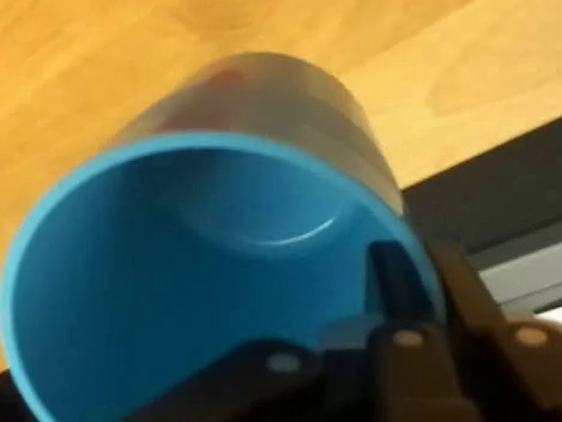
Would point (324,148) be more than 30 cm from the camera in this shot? no
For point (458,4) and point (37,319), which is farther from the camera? point (458,4)
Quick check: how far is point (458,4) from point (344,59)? 5.7 cm
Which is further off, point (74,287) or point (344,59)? point (344,59)
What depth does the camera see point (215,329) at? 20.3 cm
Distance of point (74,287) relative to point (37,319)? 1.6 cm
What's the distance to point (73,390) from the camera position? 16.4 cm
